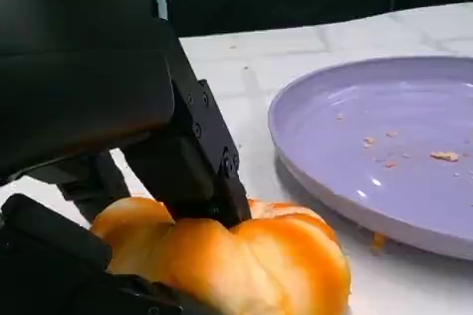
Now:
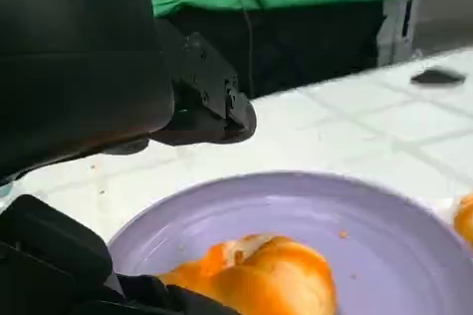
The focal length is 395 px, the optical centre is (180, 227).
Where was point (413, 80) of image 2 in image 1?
out of view
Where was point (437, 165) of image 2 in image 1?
out of view
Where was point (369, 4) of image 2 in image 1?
out of view
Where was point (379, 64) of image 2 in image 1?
out of view
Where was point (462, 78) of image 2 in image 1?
out of view
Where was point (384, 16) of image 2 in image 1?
out of view
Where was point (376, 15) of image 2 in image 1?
out of view
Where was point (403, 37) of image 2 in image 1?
out of view
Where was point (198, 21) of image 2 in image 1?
out of view
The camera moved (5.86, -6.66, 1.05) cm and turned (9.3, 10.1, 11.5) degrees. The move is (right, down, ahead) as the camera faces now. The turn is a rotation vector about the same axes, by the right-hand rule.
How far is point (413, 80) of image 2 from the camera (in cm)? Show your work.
Match in image 1: out of view, so can't triangulate
Estimated depth ≈ 50.0 cm
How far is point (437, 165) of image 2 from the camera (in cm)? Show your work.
Match in image 1: out of view, so can't triangulate
Estimated depth ≈ 32.5 cm
